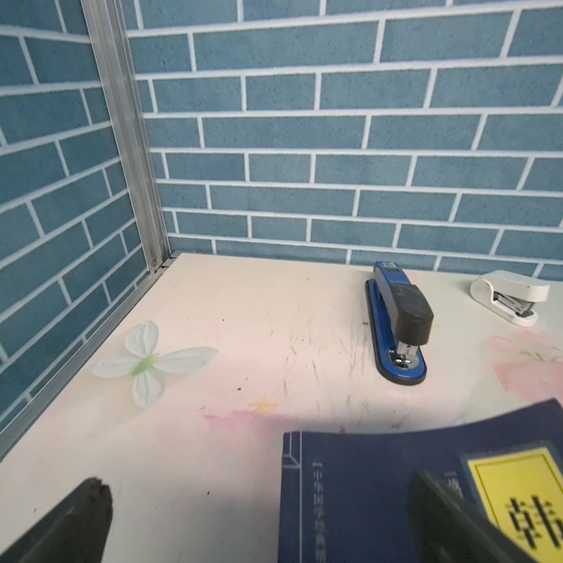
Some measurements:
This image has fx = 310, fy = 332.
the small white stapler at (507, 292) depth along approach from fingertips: 23.1 centimetres.
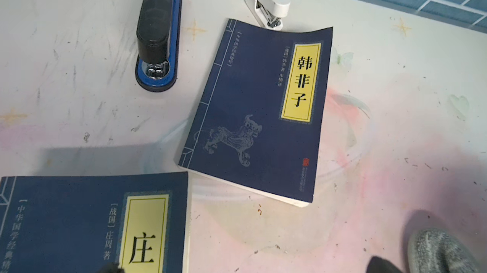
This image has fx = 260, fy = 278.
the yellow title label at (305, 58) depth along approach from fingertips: 22.5 centimetres.
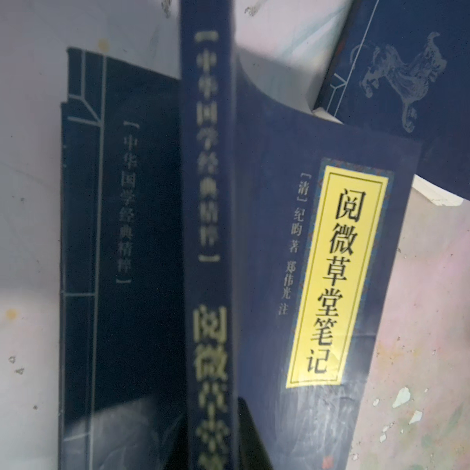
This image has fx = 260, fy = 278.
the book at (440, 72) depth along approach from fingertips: 12.3 centimetres.
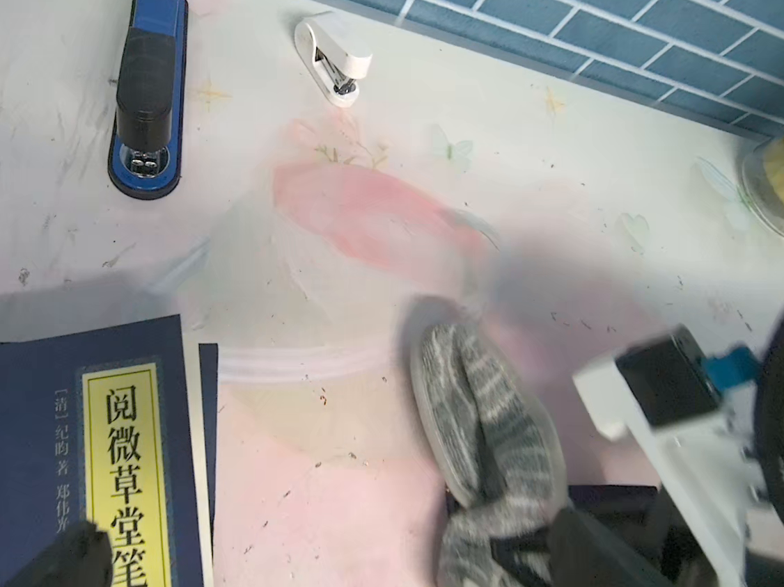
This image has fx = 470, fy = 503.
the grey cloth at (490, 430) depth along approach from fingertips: 13.8 centimetres.
